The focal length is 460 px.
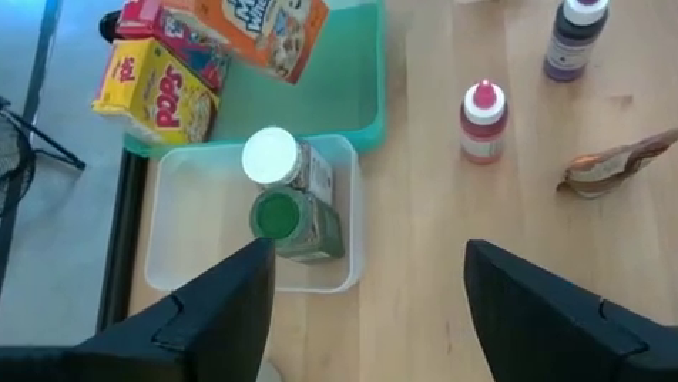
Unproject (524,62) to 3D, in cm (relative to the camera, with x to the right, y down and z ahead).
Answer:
(17.0, -11.8, 42.1)

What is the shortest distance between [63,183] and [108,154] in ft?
0.686

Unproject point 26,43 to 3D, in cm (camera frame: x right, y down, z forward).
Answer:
(-135.2, -63.7, 191.9)

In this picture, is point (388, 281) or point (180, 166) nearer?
point (388, 281)

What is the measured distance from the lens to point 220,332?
0.226 feet

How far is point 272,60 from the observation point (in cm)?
35.0

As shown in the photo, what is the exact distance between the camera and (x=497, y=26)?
0.437m

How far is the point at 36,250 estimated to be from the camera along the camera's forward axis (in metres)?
1.587

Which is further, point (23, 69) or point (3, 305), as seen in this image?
point (23, 69)

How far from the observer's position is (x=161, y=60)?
1.334 feet

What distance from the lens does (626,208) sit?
369 millimetres

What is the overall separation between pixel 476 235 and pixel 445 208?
3.5cm

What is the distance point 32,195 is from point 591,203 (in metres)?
1.858

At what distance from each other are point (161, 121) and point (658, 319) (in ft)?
1.421

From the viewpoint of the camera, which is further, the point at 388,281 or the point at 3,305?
the point at 3,305

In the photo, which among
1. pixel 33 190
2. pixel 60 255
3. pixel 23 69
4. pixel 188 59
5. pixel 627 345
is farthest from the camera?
pixel 23 69

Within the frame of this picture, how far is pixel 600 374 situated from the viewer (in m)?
0.062

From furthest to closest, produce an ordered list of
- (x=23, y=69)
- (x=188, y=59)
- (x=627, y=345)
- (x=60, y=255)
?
1. (x=23, y=69)
2. (x=60, y=255)
3. (x=188, y=59)
4. (x=627, y=345)

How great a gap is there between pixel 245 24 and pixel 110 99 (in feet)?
0.469

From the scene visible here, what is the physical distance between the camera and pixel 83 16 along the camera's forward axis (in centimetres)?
187.2

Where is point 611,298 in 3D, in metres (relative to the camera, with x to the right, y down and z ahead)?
(0.207, 0.082, 0.356)

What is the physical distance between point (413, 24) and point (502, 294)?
1.379ft

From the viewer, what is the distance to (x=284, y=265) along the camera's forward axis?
0.433m
